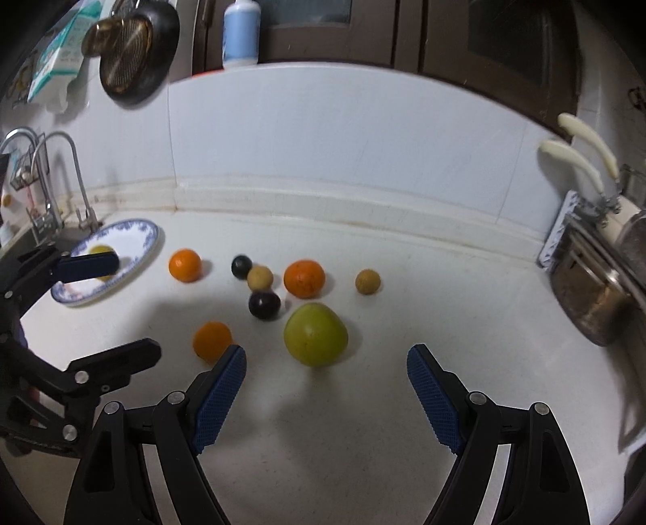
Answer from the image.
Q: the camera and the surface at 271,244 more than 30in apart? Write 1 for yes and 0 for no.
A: 0
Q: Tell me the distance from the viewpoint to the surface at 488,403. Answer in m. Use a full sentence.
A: The range from the camera to the surface at 488,403 is 0.065m.
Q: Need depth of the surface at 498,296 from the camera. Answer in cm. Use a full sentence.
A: Along the camera's viewing axis, the surface at 498,296 is 28.4cm out.
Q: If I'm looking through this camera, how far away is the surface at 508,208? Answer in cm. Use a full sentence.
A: The camera is separated from the surface at 508,208 by 33.5cm.
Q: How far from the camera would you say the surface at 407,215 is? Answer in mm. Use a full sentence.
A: From the viewpoint of this photo, the surface at 407,215 is 366mm away.
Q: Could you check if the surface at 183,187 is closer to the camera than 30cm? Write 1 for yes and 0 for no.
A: 0
